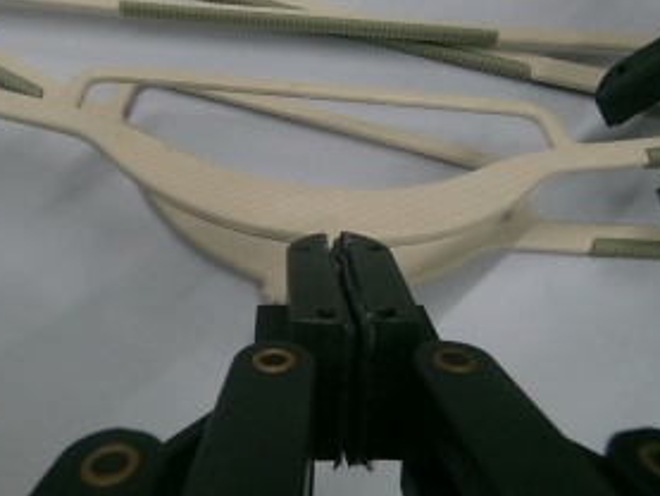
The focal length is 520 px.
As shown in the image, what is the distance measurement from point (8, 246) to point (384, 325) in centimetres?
13.8

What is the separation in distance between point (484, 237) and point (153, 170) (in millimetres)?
117

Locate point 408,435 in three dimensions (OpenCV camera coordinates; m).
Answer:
(0.011, 0.027, 0.075)

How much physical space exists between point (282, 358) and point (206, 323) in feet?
0.302

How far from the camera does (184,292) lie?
0.160m

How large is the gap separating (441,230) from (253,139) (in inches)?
3.64

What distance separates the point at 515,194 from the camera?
13.5 centimetres

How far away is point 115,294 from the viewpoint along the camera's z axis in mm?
155

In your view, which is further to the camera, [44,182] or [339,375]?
[44,182]

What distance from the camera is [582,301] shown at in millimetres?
180

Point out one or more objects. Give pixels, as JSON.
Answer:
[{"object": "top cream hanger", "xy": [301, 194]}]

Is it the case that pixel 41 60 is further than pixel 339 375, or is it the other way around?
pixel 41 60

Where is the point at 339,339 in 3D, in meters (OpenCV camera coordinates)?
(0.001, 0.013, 0.075)

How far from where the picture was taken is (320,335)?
0.075 metres

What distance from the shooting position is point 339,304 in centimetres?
8.0

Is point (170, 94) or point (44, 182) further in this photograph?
point (170, 94)

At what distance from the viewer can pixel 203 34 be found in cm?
20.3

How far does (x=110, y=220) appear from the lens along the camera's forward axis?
16.5 centimetres
